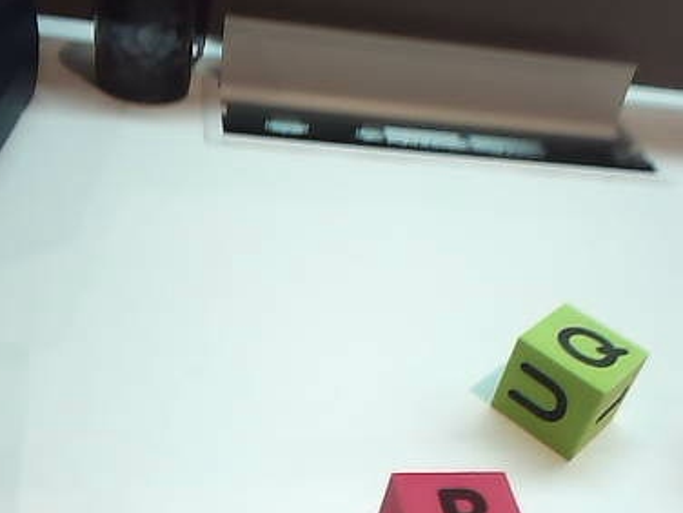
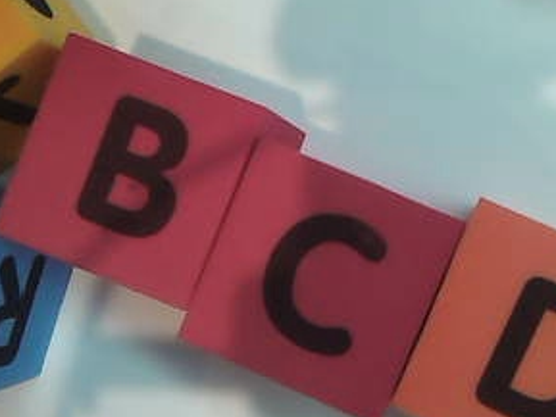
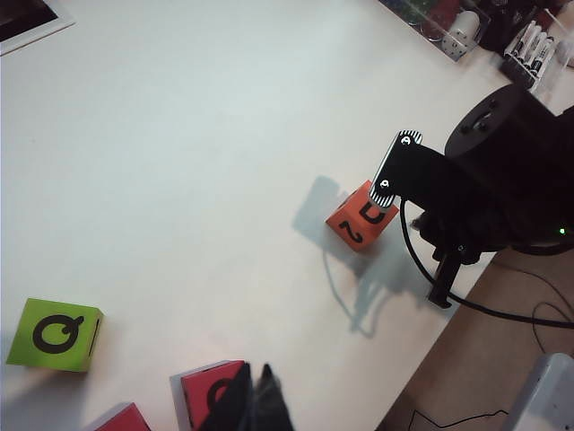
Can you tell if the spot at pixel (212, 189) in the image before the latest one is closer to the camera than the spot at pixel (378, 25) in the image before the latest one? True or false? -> true
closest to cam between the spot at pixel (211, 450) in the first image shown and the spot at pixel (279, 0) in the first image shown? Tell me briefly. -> The spot at pixel (211, 450) in the first image shown is closer to the camera.
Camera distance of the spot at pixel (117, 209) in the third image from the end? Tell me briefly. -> That's 53.7cm.
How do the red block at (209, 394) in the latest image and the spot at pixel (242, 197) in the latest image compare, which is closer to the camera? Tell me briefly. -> The red block at (209, 394) in the latest image sits closer.
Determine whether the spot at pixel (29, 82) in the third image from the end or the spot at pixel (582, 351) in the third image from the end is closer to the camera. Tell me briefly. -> the spot at pixel (582, 351) in the third image from the end
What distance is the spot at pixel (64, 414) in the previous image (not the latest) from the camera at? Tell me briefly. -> The camera is 26.0cm from the spot at pixel (64, 414) in the previous image (not the latest).
